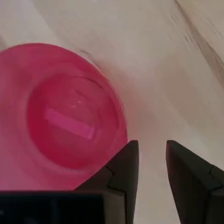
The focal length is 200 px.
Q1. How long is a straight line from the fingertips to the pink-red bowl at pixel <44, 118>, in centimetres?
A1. The fingertips are 11.5 cm from the pink-red bowl at pixel <44, 118>.

